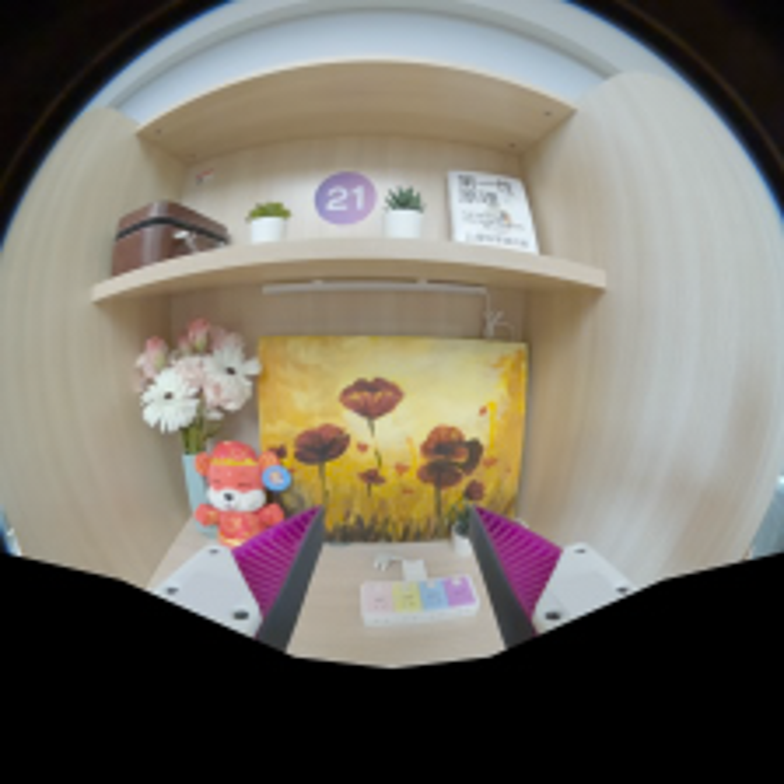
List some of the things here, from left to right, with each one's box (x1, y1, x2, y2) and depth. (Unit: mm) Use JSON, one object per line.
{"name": "pink and white flower bouquet", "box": [136, 318, 262, 455], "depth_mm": 414}
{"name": "light blue vase", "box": [182, 455, 217, 539], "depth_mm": 474}
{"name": "red plush toy", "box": [196, 441, 287, 546], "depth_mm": 455}
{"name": "small potted plant", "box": [245, 203, 290, 242], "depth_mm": 346}
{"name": "poppy flower painting", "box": [259, 336, 528, 542], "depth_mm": 538}
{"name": "round purple sign", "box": [315, 172, 374, 224], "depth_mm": 489}
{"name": "pastel pill organizer", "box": [360, 574, 480, 626], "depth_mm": 383}
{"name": "small potted plant", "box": [385, 186, 424, 238], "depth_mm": 352}
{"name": "white book", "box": [448, 172, 539, 252], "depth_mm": 459}
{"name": "small potted plant", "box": [448, 480, 483, 556], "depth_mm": 533}

